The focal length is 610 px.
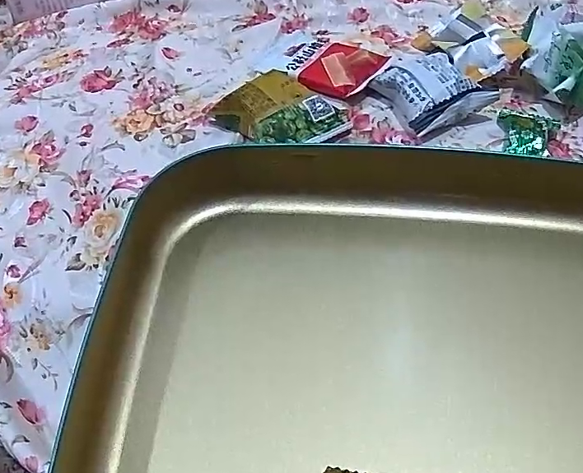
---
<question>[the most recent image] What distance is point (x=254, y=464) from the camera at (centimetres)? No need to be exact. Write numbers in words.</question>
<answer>twenty centimetres</answer>
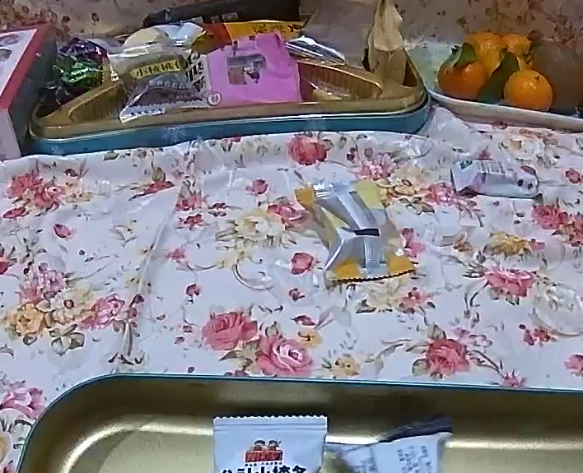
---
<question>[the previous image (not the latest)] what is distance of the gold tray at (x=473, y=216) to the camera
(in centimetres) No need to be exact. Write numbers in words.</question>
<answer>twenty-seven centimetres</answer>
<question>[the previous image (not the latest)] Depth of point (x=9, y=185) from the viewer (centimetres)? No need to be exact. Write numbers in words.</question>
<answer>thirty-two centimetres</answer>
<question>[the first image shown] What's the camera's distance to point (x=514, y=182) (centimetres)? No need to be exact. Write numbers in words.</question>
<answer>twenty-six centimetres</answer>
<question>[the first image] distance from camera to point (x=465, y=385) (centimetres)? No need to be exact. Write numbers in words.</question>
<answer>twenty-two centimetres</answer>
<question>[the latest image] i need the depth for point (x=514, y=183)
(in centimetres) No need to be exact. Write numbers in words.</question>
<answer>thirty-nine centimetres</answer>
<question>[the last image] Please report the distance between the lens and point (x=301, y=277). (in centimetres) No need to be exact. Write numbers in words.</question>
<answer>thirty-four centimetres</answer>
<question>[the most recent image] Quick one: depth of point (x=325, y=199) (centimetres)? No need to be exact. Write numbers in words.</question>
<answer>thirty-seven centimetres</answer>
